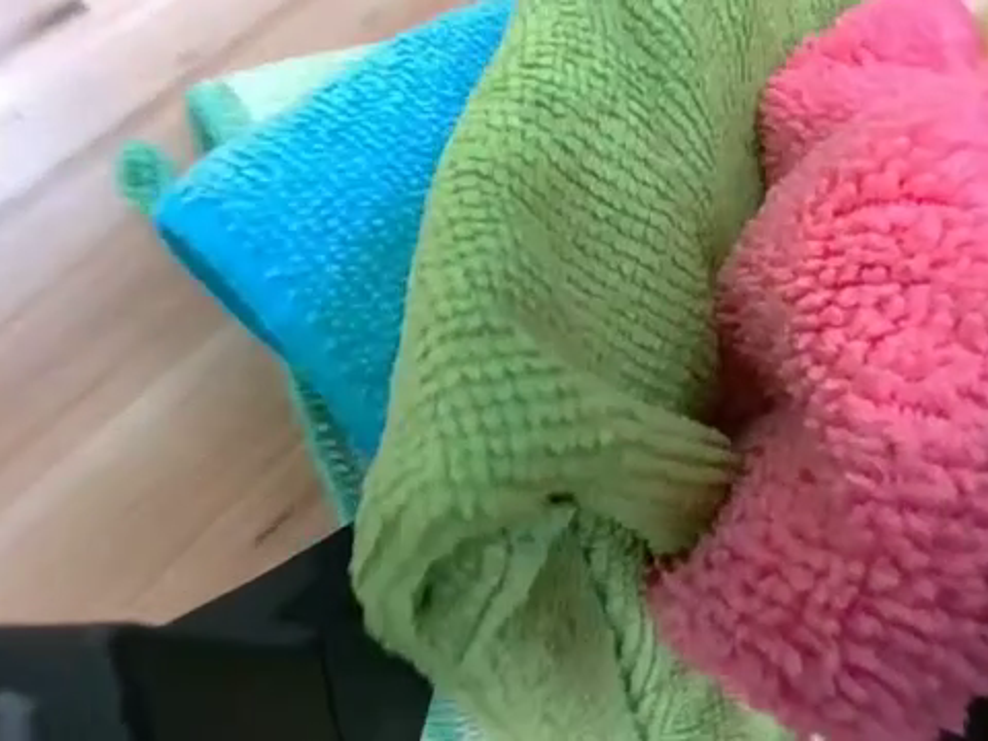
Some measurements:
how much to nudge the hand left or right for the green towel at x=509, y=567
(Unit: cm) Just the number. Positive means right.
-1.5

